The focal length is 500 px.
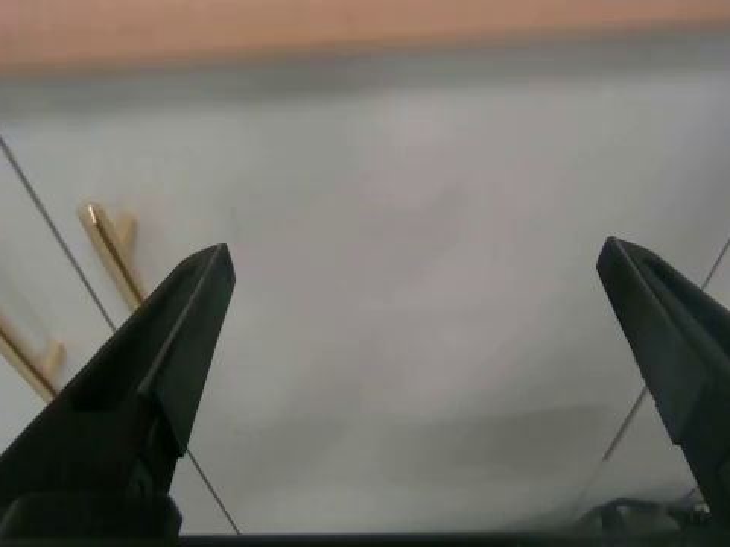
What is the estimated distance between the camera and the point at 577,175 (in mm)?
253

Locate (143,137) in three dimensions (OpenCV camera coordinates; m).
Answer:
(-0.100, -0.062, 0.229)

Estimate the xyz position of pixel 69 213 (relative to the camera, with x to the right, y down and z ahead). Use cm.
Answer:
(-14.7, -3.0, 25.2)

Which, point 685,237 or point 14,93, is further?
point 685,237

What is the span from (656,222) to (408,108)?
0.519 ft

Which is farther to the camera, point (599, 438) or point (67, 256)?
point (599, 438)

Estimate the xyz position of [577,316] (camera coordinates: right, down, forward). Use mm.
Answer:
(142, 29, 326)

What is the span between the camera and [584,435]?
0.471 metres

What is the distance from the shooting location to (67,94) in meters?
0.216

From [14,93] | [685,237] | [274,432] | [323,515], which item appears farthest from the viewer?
[323,515]

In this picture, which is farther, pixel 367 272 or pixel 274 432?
pixel 274 432

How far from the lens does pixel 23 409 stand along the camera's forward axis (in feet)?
1.130

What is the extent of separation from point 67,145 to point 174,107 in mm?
54

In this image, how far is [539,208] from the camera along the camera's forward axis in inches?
10.26

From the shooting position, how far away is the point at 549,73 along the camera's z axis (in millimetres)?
226

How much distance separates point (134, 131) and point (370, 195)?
0.112m

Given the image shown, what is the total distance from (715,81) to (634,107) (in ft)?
0.131

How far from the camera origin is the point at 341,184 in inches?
9.71

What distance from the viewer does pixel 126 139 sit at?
0.229m

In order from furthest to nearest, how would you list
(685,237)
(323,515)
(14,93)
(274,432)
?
(323,515)
(274,432)
(685,237)
(14,93)

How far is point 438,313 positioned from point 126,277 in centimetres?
17.7

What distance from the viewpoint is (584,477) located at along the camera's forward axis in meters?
0.561

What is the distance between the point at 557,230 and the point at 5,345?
32.0 cm
